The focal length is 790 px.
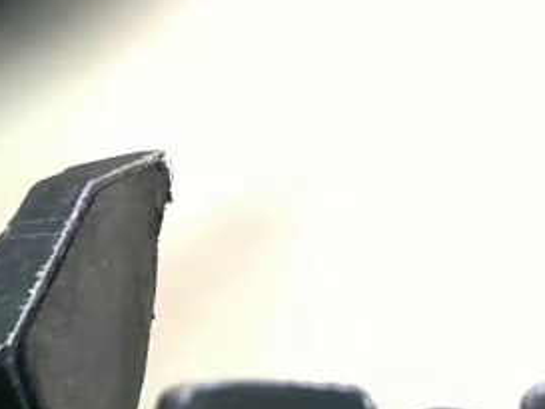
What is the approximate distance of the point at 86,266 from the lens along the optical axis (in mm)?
74

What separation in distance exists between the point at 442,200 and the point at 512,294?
0.100 feet

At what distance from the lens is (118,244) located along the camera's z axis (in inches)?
3.28

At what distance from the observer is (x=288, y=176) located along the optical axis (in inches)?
7.68

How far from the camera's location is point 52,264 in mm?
69

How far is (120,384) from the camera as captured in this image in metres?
0.08

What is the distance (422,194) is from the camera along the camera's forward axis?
196 mm

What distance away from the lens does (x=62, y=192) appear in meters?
0.08

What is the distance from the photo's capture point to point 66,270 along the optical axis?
7.0 centimetres

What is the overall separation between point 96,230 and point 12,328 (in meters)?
0.02

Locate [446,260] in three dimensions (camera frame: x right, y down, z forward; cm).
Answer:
(4.1, 1.3, 18.3)

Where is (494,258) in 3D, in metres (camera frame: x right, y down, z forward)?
(0.053, 0.013, 0.184)

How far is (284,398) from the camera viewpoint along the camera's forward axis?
0.05 m

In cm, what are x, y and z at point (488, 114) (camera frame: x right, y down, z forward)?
(6.1, -2.5, 21.6)
